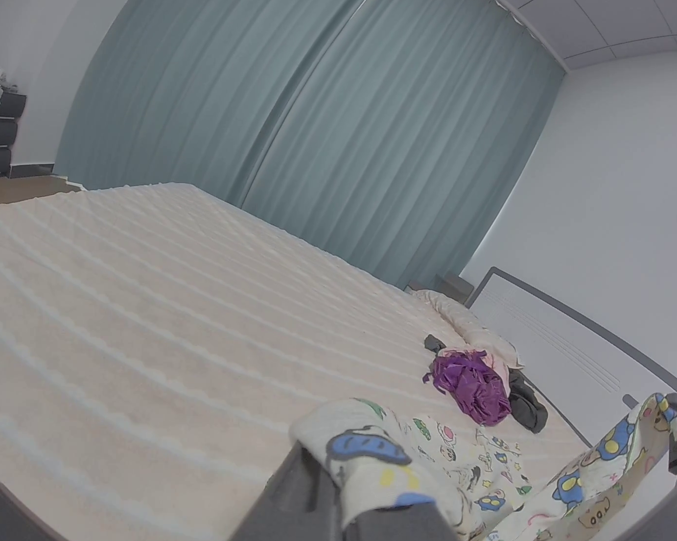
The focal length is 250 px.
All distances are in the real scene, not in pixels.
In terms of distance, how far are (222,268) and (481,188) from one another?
1.890 meters

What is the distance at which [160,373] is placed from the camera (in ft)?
0.844

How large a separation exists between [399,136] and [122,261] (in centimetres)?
165.0

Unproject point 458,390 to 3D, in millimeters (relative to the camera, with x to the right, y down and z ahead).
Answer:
(311, 308, 579)

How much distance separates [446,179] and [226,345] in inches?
70.13

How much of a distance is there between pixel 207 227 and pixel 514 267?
5.801 ft

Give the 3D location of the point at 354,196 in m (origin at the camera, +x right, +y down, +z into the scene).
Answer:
(0.101, -0.482, 1.631)

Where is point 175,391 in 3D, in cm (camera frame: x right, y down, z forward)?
(-19.2, 14.0, 25.0)

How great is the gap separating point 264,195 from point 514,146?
193.6 centimetres

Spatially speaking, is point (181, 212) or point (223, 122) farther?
point (223, 122)

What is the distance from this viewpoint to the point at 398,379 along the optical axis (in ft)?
1.775

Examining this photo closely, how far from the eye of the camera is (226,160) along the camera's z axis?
1.441 meters

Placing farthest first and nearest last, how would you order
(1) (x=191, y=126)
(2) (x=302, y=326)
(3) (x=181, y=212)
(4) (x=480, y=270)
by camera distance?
(4) (x=480, y=270)
(1) (x=191, y=126)
(3) (x=181, y=212)
(2) (x=302, y=326)

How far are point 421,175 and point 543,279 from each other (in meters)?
1.029

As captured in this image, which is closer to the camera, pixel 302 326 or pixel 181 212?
pixel 302 326

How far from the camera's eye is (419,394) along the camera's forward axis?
0.520 meters

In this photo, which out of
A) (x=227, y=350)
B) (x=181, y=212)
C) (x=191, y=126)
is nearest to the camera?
(x=227, y=350)

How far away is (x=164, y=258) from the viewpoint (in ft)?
1.610

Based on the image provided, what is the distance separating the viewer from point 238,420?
0.856 ft

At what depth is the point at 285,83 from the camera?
1.345 meters

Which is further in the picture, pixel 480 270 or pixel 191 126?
pixel 480 270

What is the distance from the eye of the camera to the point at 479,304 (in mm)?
1613

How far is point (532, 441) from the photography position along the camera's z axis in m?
0.537
